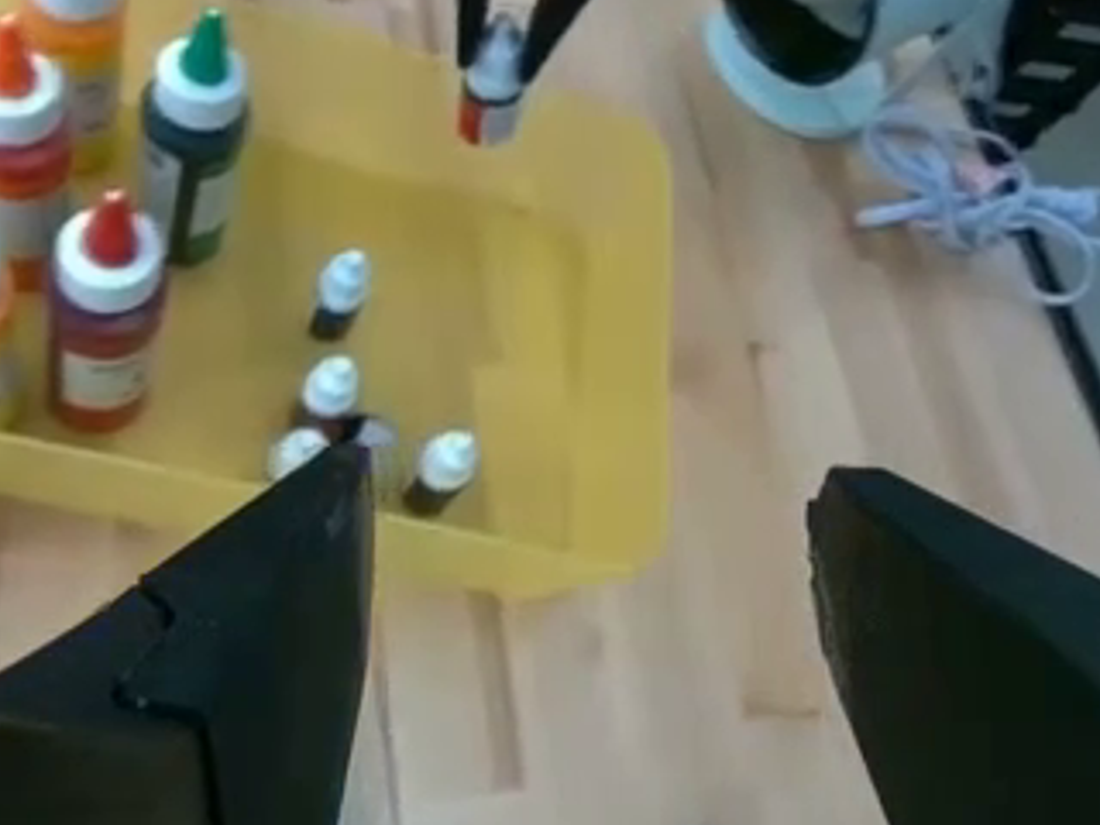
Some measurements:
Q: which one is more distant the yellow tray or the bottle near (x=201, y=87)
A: The yellow tray.
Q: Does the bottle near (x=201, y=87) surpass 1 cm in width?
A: Yes.
